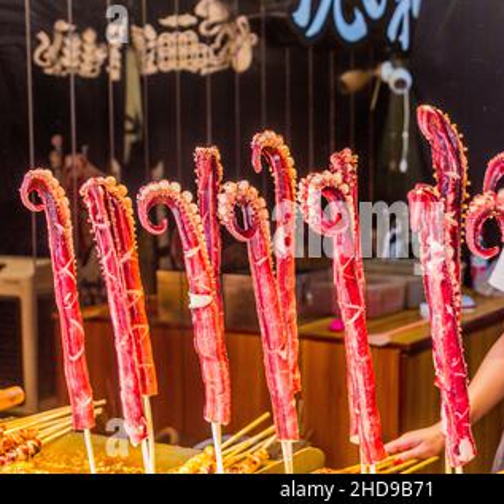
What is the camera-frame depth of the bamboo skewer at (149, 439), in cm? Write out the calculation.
Opposite edges: (148, 396), (150, 473)
True span across the view ≈ 19.9 cm
Span in the image = √((150 - 148)² + (473 - 396)²) = 77 px
Focal length ≈ 890 px
Depth = focal length × true span / span in the image = 890 × 19.9 / 77 = 230.0 cm
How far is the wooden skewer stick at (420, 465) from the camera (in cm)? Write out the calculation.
Opposite edges: (406, 473), (437, 456)
True span across the view ≈ 8.9 cm
Span in the image = √((437 - 406)² + (473 - 456)²) = 35 px
Depth = focal length × true span / span in the image = 890 × 8.9 / 35 = 226.3 cm
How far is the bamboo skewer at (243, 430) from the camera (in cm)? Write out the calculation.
Opposite edges: (222, 447), (270, 413)
True span across the view ≈ 15.2 cm
Span in the image = √((270 - 222)² + (447 - 413)²) = 59 px
Depth = focal length × true span / span in the image = 890 × 15.2 / 59 = 229.3 cm
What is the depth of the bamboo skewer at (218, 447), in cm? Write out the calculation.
Opposite edges: (216, 422), (218, 473)
True span across the view ≈ 13.1 cm
Span in the image = √((218 - 216)² + (473 - 422)²) = 51 px
Depth = focal length × true span / span in the image = 890 × 13.1 / 51 = 228.6 cm
